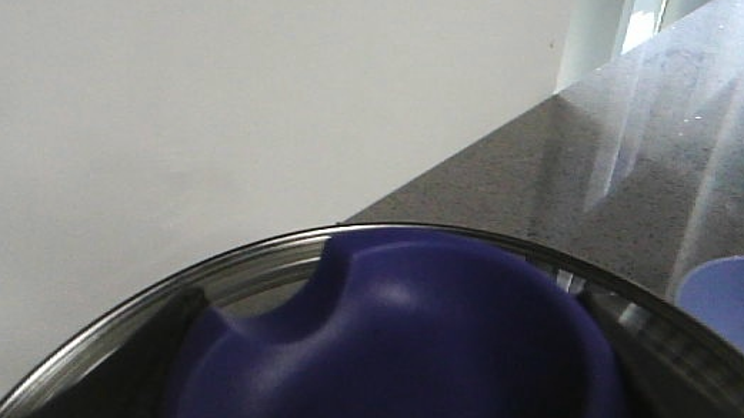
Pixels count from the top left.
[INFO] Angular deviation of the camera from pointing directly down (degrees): 55
